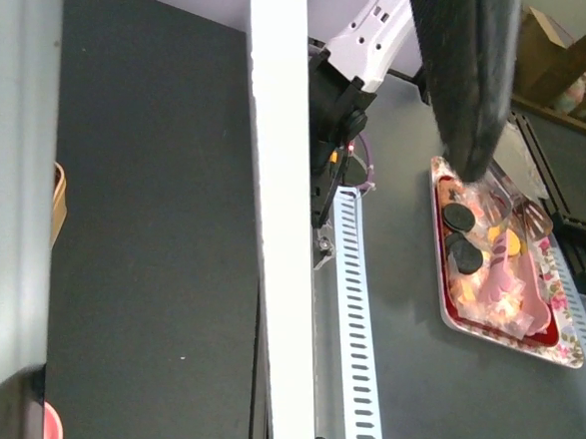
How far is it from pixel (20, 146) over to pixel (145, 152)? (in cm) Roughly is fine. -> approximately 46 centimeters
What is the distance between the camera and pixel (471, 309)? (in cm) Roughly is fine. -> approximately 50 centimeters
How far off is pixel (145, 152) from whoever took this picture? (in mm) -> approximately 491 millimeters
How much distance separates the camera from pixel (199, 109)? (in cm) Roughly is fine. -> approximately 56 centimeters
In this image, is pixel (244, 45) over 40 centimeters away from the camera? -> yes
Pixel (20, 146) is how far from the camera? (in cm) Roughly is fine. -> approximately 5 centimeters
